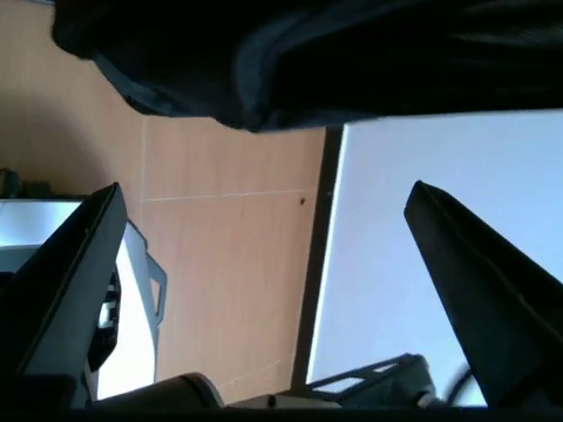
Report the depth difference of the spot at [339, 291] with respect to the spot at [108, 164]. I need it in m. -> 0.59 meters
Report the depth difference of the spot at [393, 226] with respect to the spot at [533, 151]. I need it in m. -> 0.33 meters
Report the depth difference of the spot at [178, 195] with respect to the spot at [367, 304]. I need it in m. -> -0.30 meters
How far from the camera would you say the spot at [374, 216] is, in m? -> 1.56 meters
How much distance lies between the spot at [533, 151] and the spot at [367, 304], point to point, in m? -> 0.78 meters
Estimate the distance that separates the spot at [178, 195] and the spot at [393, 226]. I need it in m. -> 0.81 meters
